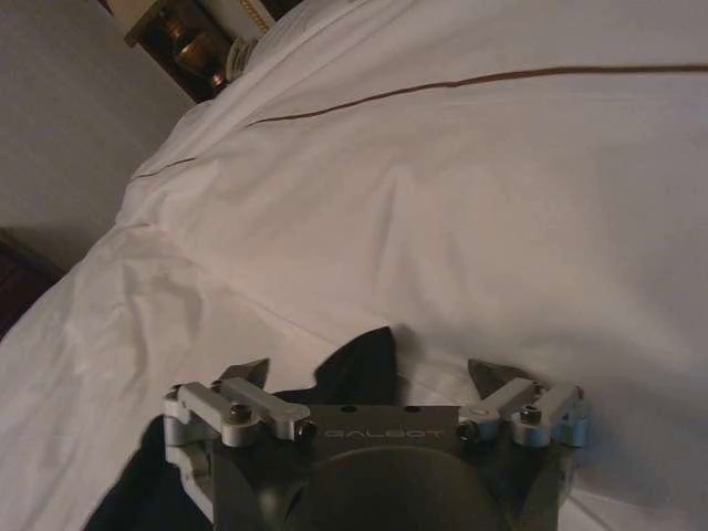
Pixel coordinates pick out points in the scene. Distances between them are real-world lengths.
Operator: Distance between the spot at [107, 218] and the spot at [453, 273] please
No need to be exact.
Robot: around 3407 mm
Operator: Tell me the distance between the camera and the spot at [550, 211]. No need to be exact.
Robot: around 181 mm
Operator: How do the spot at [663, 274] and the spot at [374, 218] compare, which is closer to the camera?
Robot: the spot at [663, 274]
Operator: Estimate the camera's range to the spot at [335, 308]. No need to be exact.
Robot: around 268 mm
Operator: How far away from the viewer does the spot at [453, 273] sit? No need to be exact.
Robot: around 203 mm
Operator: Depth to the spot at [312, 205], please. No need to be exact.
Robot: around 314 mm
